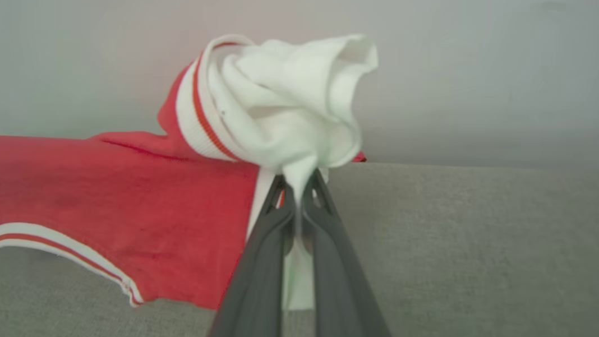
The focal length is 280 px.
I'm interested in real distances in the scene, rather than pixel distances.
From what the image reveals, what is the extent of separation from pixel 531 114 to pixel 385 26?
0.215 meters

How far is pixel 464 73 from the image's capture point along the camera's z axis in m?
0.291

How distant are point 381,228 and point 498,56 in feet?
0.740

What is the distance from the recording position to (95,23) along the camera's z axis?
0.292 meters

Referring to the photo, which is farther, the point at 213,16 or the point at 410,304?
the point at 213,16

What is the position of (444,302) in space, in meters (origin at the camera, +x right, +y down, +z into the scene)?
(0.086, 0.080, 0.165)

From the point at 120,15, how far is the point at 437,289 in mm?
386

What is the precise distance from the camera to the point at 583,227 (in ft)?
0.617

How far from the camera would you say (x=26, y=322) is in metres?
0.179

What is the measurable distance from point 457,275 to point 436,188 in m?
0.072

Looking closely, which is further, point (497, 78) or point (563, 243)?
point (497, 78)

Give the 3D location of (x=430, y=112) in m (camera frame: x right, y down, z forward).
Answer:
(0.161, -0.070, 0.336)

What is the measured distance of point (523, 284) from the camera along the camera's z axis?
0.547ft

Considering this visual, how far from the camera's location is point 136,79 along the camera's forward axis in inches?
13.64

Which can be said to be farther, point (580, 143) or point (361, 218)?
point (580, 143)

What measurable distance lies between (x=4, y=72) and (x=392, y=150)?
57.4 cm

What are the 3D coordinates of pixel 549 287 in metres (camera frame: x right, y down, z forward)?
(0.152, 0.072, 0.164)

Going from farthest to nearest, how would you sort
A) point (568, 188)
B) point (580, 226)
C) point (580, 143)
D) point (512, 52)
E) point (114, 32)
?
point (580, 143) > point (114, 32) > point (512, 52) > point (568, 188) > point (580, 226)

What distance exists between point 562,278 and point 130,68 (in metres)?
0.456

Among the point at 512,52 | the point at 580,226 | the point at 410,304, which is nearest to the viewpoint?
the point at 410,304

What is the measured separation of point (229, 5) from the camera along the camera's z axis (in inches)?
10.39

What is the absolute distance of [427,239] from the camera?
0.633ft

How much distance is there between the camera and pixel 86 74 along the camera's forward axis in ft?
1.146
